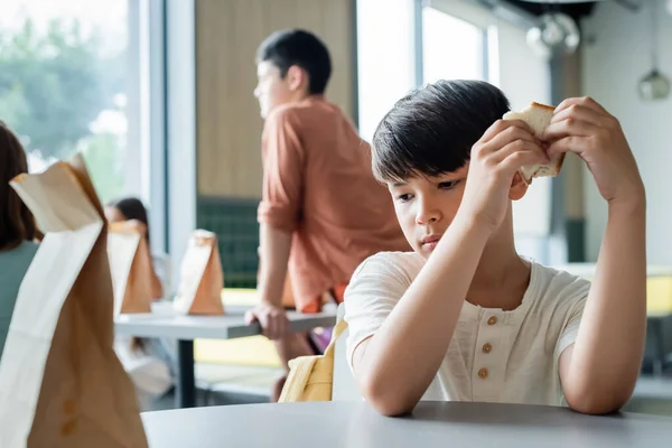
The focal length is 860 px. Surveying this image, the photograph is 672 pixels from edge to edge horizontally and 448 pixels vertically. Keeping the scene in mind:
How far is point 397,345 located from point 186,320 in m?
1.46

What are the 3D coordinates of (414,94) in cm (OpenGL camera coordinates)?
(10, 17, -114)

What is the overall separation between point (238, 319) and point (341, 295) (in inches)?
12.7

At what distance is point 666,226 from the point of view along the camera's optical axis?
9.69 metres

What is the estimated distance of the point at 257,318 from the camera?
2203 mm

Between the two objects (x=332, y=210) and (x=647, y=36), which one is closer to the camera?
(x=332, y=210)

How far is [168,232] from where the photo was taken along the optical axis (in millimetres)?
5266

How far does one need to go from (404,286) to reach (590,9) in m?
9.88

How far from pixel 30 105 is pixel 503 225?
145 inches

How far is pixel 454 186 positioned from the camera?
41.3 inches

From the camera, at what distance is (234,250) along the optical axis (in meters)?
5.28

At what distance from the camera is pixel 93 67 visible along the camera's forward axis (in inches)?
186

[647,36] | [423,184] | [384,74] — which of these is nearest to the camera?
[423,184]

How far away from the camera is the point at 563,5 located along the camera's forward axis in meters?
9.91

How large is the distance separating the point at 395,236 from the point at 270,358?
1495mm

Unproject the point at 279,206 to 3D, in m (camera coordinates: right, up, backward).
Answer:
(-0.15, 0.05, -2.34)

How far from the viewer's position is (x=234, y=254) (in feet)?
17.3

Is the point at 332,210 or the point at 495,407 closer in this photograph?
the point at 495,407

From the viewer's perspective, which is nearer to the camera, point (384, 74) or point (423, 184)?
point (423, 184)

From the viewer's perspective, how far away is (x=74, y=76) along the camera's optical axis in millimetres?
4562

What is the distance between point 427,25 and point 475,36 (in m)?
1.25

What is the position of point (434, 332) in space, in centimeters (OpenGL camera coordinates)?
(10, -11, -88)

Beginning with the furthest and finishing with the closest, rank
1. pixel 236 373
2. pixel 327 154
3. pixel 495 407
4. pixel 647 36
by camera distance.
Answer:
pixel 647 36, pixel 236 373, pixel 327 154, pixel 495 407
